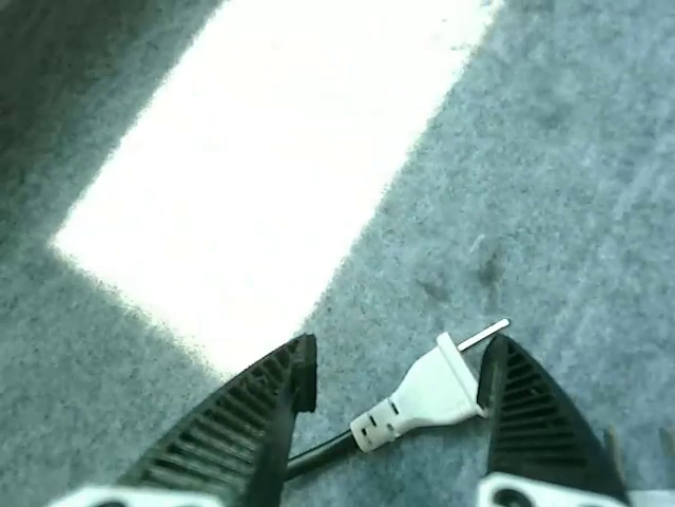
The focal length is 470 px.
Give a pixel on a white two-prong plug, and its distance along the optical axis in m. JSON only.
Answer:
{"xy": [422, 396], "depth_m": 0.146}

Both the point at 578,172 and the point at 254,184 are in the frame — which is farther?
the point at 254,184

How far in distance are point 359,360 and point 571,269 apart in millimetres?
74

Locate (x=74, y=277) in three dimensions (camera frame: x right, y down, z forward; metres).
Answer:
(-0.112, 0.009, 0.193)

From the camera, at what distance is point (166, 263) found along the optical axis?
185mm

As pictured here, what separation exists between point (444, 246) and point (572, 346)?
50 millimetres

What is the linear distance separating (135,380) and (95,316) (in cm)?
3.3

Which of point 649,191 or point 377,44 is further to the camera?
point 377,44

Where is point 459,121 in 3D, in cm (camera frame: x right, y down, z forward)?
(4.0, -4.9, 17.8)

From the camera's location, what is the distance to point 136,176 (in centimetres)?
20.3

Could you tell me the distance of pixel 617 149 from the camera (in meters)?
0.16

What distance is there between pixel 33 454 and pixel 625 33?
0.871 ft

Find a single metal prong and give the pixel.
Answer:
(483, 334)

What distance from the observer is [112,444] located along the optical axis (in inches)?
6.56

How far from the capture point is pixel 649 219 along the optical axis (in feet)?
0.50

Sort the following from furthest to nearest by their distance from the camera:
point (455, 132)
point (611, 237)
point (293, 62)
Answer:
point (293, 62), point (455, 132), point (611, 237)

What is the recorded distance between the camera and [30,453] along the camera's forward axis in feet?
0.57

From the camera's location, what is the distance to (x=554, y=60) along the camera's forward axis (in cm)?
17.7

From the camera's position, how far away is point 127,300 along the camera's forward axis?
18.4 cm
